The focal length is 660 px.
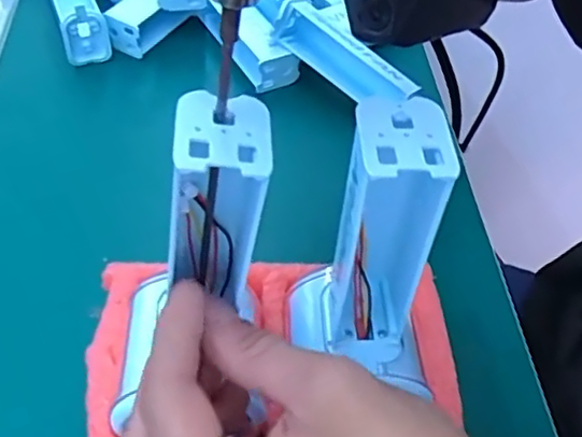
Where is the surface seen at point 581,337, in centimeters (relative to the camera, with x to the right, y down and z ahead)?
(17.1, 7.0, 38.1)

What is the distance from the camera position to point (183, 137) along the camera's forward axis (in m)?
0.17

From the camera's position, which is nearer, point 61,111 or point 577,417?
point 577,417

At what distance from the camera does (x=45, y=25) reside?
0.49 meters

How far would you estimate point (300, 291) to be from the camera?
10.83 inches

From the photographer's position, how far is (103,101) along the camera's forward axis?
429mm

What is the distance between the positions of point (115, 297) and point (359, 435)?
14.3cm

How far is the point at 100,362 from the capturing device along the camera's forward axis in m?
0.26

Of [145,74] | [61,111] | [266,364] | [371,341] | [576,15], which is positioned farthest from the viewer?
[145,74]

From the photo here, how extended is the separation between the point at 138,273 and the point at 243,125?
0.13 m

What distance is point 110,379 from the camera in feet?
0.85

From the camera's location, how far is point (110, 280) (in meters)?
0.29

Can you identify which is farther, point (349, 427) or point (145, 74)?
point (145, 74)

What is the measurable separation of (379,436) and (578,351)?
251 millimetres

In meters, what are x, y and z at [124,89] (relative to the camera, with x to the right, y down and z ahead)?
(-0.111, -0.085, 0.442)

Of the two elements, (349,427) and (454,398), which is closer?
(349,427)

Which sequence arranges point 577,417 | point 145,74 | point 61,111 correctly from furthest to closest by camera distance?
point 145,74, point 61,111, point 577,417

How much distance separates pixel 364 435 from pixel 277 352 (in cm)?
3.8

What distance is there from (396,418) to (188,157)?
90mm

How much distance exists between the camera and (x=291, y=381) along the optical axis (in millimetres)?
190

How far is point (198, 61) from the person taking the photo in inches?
18.94

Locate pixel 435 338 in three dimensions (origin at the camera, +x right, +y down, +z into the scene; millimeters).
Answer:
(61, 50, 275)

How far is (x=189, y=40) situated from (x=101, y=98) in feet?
0.29
